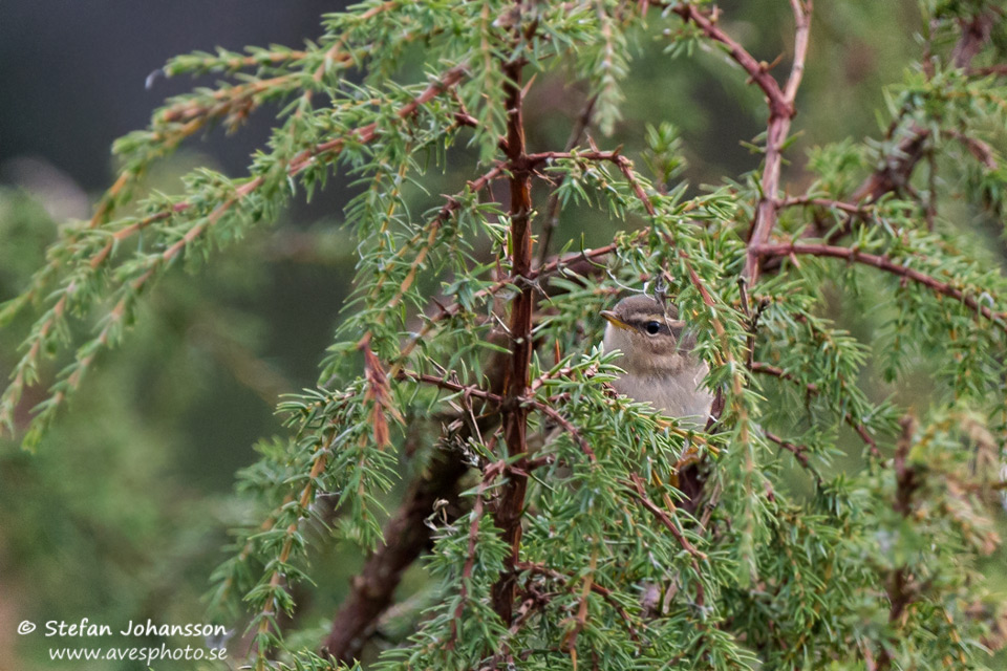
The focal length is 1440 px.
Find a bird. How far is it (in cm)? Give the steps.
Pixel: (658, 359)
Opposite edges: (621, 300), (702, 427)
Size in the image = sqrt((702 - 621)^2 + (427 - 300)^2) = 151 px
Actual size: about 5.7 cm
Depth = focal length * actual size / size in the image = 1440 * 5.7 / 151 = 54.4 cm
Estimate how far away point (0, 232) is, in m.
0.548
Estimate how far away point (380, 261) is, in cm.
33.2
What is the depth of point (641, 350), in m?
0.549
